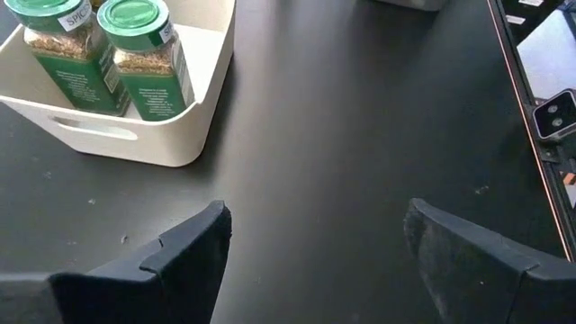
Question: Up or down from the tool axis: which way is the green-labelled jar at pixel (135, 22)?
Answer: up

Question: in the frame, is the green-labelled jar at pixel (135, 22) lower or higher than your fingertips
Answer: higher

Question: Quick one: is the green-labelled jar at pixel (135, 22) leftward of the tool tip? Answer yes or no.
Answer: yes

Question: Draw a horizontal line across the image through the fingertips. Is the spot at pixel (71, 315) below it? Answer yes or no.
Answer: yes

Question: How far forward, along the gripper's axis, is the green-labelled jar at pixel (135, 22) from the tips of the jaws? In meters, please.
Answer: 0.110 m

